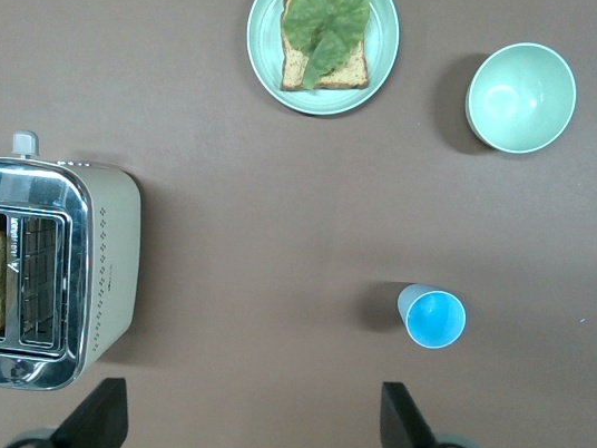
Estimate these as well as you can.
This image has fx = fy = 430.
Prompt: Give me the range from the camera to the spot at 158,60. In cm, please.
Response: 59.3 centimetres from the camera.

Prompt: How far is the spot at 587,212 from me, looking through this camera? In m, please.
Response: The camera is 0.632 metres from the spot at 587,212.

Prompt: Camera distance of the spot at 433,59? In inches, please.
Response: Its depth is about 23.8 inches.

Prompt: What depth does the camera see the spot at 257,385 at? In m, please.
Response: Depth: 0.647 metres.

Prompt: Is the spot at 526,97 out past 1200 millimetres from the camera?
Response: No

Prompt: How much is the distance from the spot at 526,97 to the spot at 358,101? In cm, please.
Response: I'd say 22.8 centimetres.

